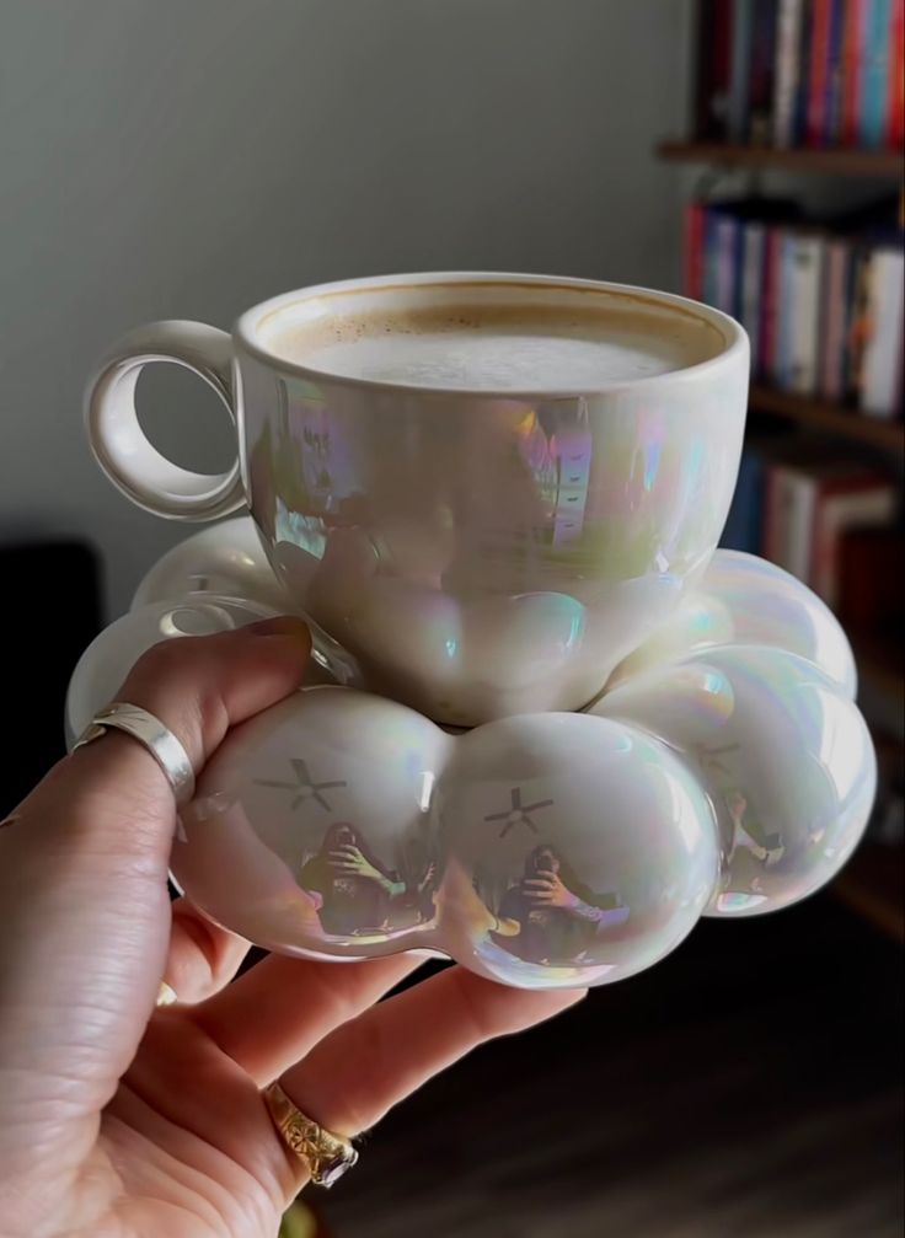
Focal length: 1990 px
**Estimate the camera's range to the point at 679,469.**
33.7 centimeters.

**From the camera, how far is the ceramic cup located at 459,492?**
33.0 centimeters.

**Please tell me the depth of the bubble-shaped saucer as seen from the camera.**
33.4 centimeters.

